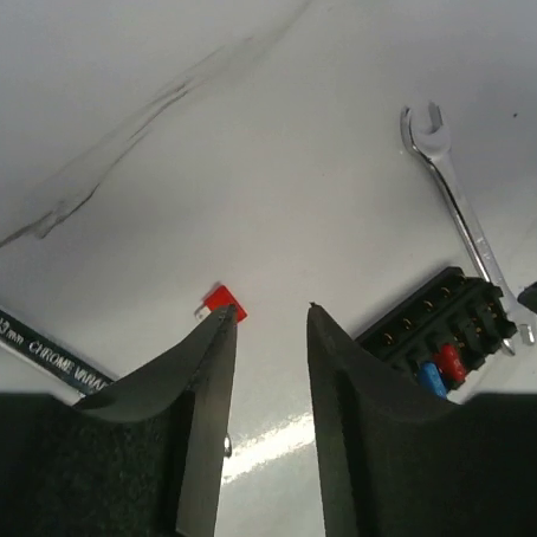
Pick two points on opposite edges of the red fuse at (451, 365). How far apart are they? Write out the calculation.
Real size: about 2.0 cm
Edge pixels: (441, 347), (460, 381)
Apparent size = sqrt((460 - 441)^2 + (381 - 347)^2) = 39 px
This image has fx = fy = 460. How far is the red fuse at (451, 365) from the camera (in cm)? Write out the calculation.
Distance = focal length * real size / apparent size = 460 * 2.0 / 39 = 23.6 cm
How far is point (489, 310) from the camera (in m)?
0.257
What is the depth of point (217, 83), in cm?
22.0
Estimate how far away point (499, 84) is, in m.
0.305
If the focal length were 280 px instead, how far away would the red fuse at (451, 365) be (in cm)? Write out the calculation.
Distance = focal length * real size / apparent size = 280 * 2.0 / 39 = 14.4 cm
